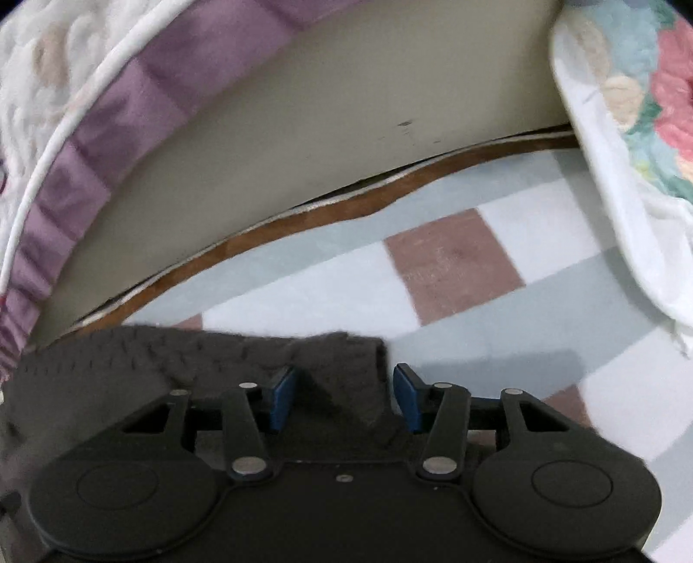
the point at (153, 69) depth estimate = 11cm
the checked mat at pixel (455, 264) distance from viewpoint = 17cm
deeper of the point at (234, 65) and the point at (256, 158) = the point at (256, 158)
